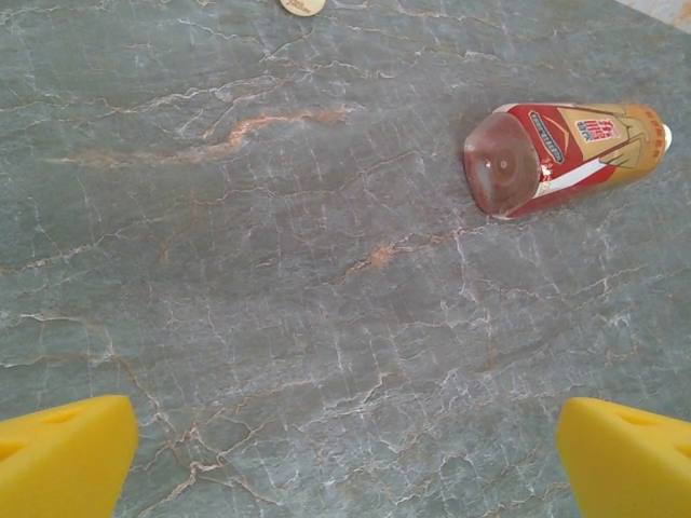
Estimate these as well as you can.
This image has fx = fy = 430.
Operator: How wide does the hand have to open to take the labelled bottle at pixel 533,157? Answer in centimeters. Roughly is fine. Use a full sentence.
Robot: In reality, the labelled bottle at pixel 533,157 is 6 cm wide.
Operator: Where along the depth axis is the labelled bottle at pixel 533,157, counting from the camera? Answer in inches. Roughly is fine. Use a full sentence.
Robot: In camera coordinates, the labelled bottle at pixel 533,157 has a depth of 10 in.
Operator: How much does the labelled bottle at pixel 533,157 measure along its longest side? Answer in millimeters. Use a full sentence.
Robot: Measured along its longest side, the labelled bottle at pixel 533,157 is about 147 mm.
